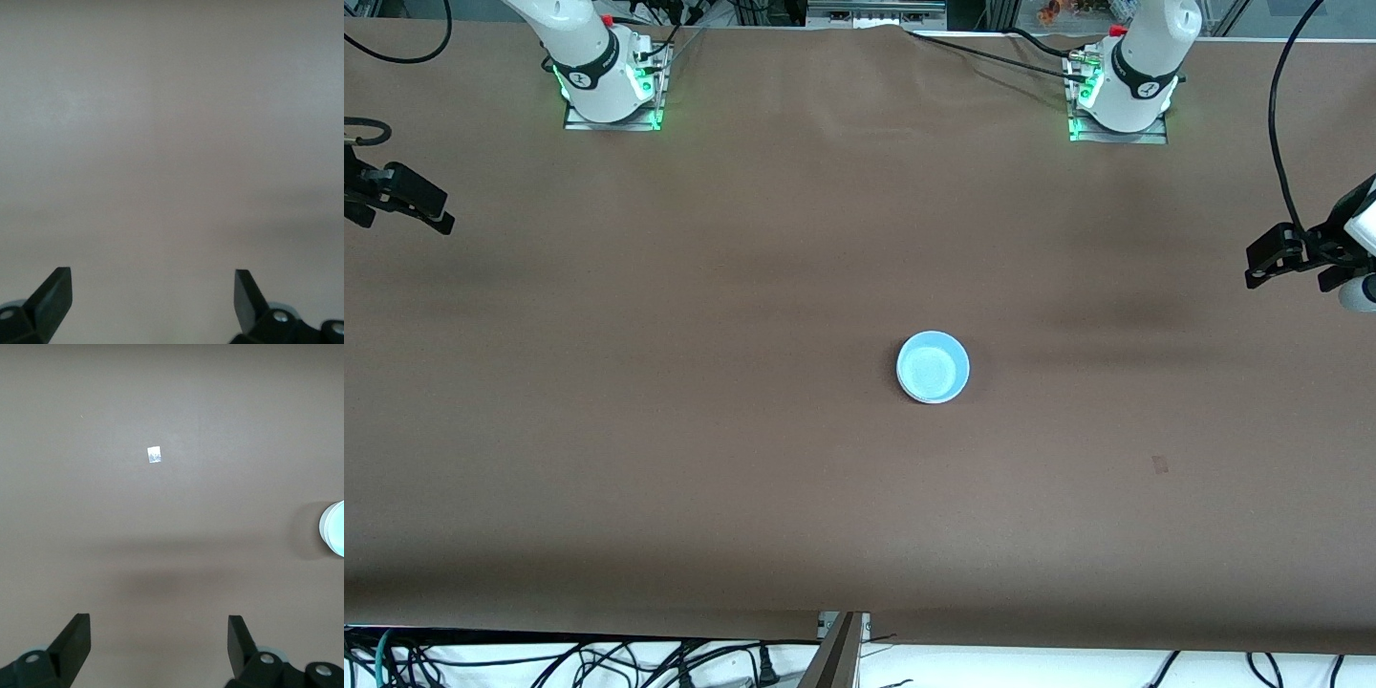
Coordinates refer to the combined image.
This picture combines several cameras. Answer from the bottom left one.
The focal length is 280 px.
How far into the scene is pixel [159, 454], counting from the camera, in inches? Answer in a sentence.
The camera is separated from pixel [159, 454] by 22 in.
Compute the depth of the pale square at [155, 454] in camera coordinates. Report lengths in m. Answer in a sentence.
The range from the camera to the pale square at [155, 454] is 0.56 m.
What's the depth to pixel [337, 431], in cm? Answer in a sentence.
Pixel [337, 431] is at a depth of 54 cm.
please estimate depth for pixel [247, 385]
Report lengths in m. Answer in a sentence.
The camera sees pixel [247, 385] at a depth of 0.54 m.
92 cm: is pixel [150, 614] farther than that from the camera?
no
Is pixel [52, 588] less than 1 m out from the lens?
yes
